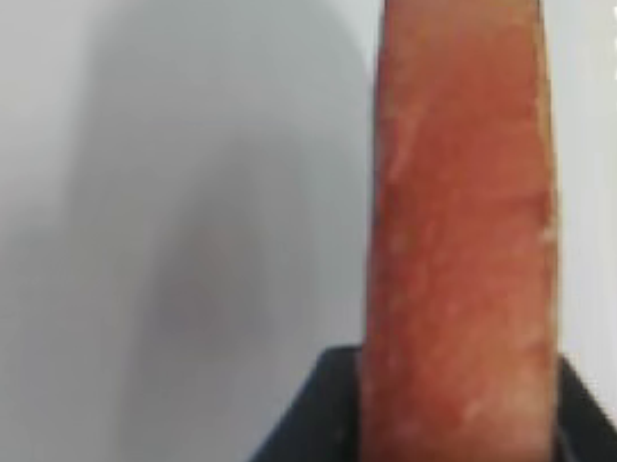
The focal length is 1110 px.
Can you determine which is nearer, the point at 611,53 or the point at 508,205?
the point at 508,205

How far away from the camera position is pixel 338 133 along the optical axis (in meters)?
0.196

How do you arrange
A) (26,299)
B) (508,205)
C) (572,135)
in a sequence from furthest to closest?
(572,135) → (26,299) → (508,205)

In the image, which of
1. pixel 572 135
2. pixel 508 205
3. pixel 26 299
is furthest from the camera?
pixel 572 135

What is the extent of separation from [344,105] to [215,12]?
3.1cm

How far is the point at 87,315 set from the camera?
17.2cm

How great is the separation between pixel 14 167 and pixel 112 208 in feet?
0.053

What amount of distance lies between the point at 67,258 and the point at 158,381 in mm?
26

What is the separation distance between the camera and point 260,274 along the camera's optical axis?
190 millimetres

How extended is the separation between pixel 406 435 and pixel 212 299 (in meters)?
0.101

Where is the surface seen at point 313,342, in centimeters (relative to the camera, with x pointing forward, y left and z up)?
(19.9, -0.1, -1.9)

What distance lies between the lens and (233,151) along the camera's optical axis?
0.183 meters

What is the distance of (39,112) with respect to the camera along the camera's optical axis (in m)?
0.162

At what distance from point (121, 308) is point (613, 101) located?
12.7cm

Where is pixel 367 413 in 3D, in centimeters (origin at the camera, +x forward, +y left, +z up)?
(8.9, -0.5, -1.4)

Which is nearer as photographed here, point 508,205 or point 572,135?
point 508,205

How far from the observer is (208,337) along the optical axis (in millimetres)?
185

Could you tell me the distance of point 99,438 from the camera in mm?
176

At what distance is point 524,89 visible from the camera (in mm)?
91

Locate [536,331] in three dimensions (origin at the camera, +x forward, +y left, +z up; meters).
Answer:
(0.087, -0.018, -0.008)

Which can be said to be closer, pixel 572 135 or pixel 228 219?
pixel 228 219

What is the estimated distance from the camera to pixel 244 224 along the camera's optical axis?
0.187m

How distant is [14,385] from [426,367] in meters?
0.095
